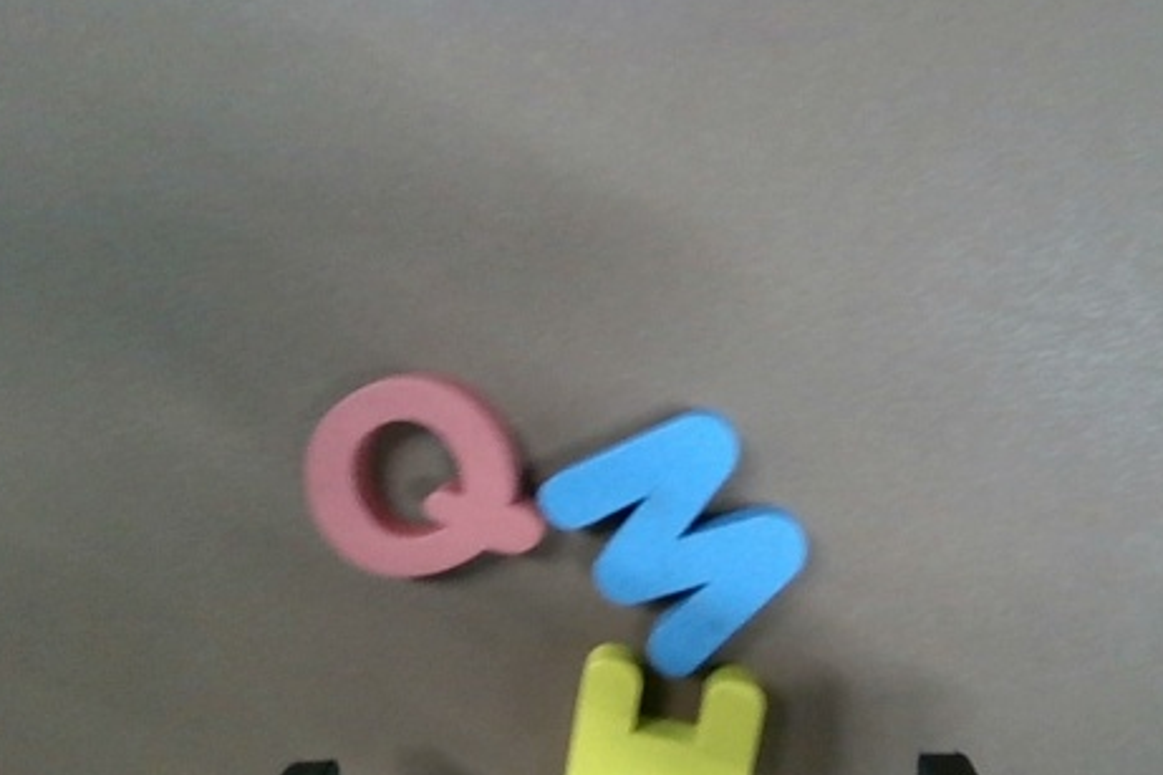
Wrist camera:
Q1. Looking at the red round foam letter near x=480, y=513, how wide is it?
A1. Approx. 3.4 cm

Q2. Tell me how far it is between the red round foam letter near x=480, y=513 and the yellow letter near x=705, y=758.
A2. Approx. 5.4 cm

